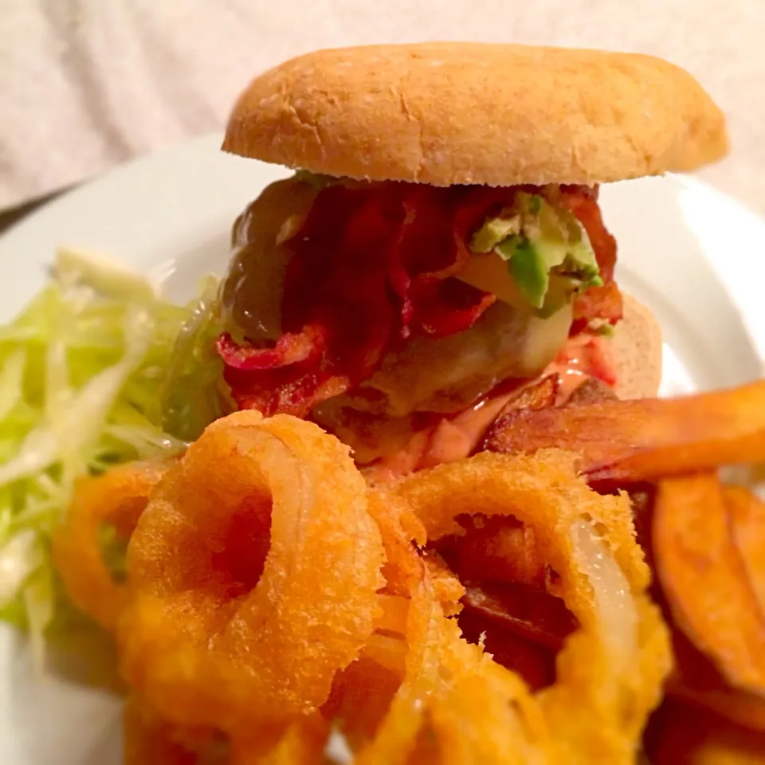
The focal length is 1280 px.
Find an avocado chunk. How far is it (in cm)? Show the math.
Pixel: (542, 252)
Endpoints: (502, 215), (585, 288)
Apparent size = √((585 − 502)² + (288 − 215)²) = 111 px
True size ≈ 2.3 cm
Depth = focal length × true size ÷ apparent size = 1280 × 2.3 ÷ 111 = 26.5 cm
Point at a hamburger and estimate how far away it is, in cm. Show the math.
Pixel: (445, 234)
Endpoints: (225, 374), (692, 79)
Apparent size = √((692 − 225)² + (374 − 79)²) = 552 px
True size ≈ 12.0 cm
Depth = focal length × true size ÷ apparent size = 1280 × 12.0 ÷ 552 = 27.8 cm
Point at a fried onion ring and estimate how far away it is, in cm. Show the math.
Pixel: (220, 588)
Endpoints: (201, 724), (301, 421)
Apparent size = √((301 − 201)² + (724 − 421)²) = 319 px
True size ≈ 5.9 cm
Depth = focal length × true size ÷ apparent size = 1280 × 5.9 ÷ 319 = 23.7 cm
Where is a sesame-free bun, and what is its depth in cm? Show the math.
Pixel: (478, 114)
Endpoints: (231, 114), (721, 118)
Apparent size = √((721 − 231)² + (118 − 114)²) = 490 px
True size ≈ 9.6 cm
Depth = focal length × true size ÷ apparent size = 1280 × 9.6 ÷ 490 = 25.1 cm
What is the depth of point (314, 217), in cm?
29.0
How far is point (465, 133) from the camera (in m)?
0.244
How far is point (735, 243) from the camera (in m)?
0.358
